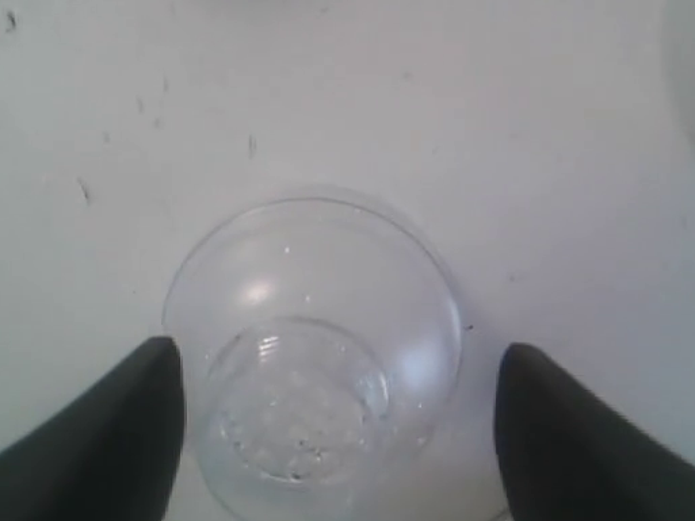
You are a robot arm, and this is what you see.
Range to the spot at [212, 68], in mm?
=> around 185 millimetres
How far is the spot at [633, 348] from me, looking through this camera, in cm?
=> around 19.7 centimetres
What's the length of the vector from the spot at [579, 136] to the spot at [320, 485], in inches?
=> around 5.0 inches
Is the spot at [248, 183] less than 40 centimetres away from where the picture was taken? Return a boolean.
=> true
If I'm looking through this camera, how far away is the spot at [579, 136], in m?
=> around 0.185 metres
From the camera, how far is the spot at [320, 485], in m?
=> around 0.207 metres
